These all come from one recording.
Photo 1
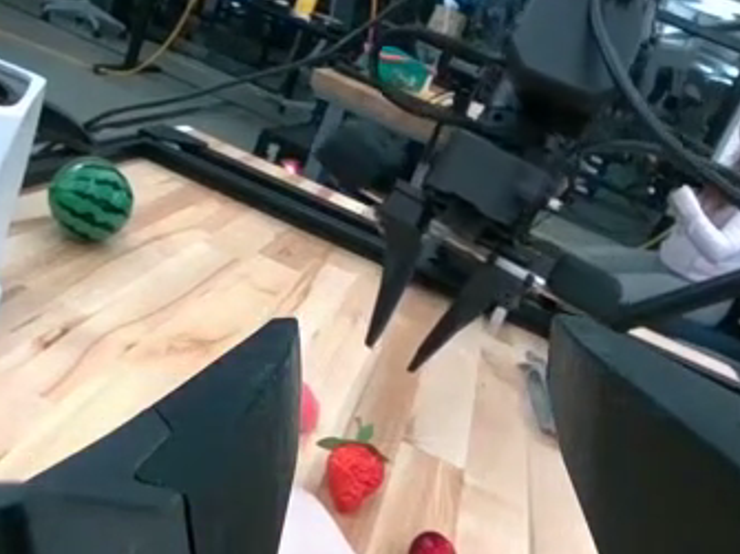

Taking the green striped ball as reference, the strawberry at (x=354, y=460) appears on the right side in the photo.
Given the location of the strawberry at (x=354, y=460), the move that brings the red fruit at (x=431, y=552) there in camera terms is 3.8 centimetres to the left, 3.6 centimetres up and 3.0 centimetres forward.
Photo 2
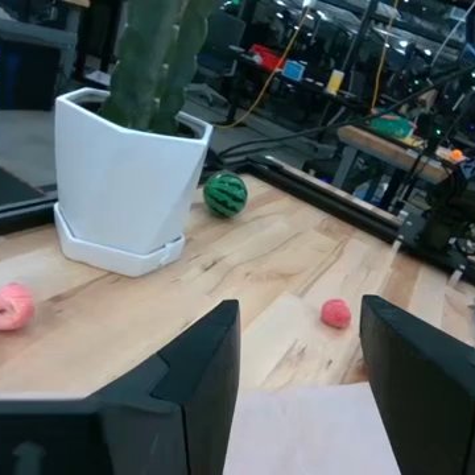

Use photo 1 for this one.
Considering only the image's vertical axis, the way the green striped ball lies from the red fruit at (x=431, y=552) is up.
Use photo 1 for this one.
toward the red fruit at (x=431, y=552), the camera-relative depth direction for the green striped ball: closer
